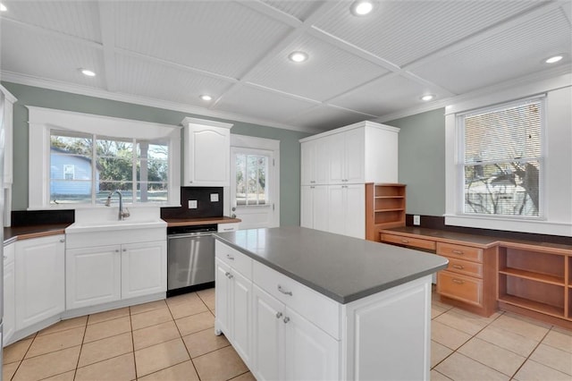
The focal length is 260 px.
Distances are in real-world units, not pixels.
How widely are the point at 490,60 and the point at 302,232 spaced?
2374mm

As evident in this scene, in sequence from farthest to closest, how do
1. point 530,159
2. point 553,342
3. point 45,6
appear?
point 530,159 → point 553,342 → point 45,6

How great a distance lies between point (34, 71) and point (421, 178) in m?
4.78

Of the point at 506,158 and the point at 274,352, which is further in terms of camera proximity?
the point at 506,158

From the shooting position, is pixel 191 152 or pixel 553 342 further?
pixel 191 152

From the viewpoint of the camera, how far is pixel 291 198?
482 centimetres

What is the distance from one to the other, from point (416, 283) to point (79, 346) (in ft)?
8.79

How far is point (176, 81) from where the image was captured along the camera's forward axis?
2.89 metres

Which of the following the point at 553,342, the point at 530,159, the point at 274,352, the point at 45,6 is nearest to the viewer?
the point at 274,352

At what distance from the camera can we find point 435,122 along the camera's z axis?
3564 mm

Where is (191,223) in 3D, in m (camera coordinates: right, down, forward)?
(-1.18, 0.41, 3.21)

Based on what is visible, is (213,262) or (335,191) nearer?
(213,262)

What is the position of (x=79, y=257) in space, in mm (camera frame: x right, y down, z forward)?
(-2123, 686, 2656)

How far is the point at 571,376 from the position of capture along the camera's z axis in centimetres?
181

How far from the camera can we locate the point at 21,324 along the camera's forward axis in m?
2.21

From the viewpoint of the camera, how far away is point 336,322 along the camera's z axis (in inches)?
41.9

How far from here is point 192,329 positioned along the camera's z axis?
2.44 meters

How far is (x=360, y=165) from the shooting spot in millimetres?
3725

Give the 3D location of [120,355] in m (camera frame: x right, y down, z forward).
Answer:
(-1.32, 1.31, 2.05)

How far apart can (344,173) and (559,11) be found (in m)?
2.61

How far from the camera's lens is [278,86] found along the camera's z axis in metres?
3.02

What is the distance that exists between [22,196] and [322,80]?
3.52m

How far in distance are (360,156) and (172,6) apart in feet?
9.24
